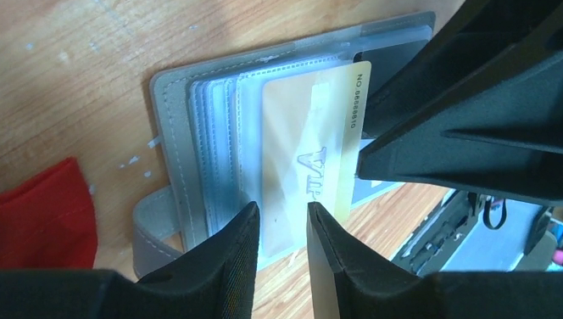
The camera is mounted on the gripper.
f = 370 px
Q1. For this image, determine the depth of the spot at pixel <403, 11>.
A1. 18.5 cm

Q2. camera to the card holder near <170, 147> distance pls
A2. 12.3 cm

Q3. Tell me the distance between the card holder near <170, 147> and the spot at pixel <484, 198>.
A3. 36.1 cm

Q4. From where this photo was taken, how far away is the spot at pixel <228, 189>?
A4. 14.1 cm

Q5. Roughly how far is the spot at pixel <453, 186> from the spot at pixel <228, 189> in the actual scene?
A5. 9.1 cm

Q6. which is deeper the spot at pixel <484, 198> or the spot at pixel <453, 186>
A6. the spot at pixel <484, 198>

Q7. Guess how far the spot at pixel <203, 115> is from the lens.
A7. 12.3 cm

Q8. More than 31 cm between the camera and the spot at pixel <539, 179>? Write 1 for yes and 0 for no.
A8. 0

